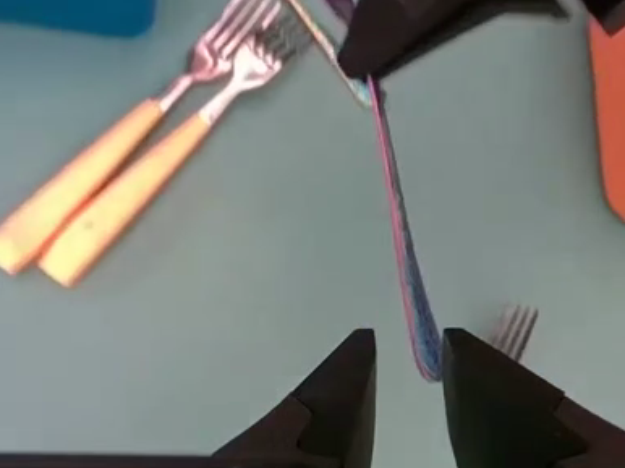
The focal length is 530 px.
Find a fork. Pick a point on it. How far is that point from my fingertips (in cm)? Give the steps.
Where the fingertips would meet: pixel (406, 349), depth ≈ 11.0 cm
Fork: pixel (88, 235), depth ≈ 25.1 cm
Forward = object depth − fingertip depth = 25.1 − 11.0 = 14.1 cm
Right of the fingertips ≈ -14.0 cm
Down from the fingertips ≈ -3.0 cm
Distance = √(forward² + right² + down²) = √(14.1² + (-14.0)² + (-3.0)²) = 20.1 cm
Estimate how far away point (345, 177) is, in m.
0.311
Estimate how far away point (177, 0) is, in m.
0.299
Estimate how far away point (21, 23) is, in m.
0.271
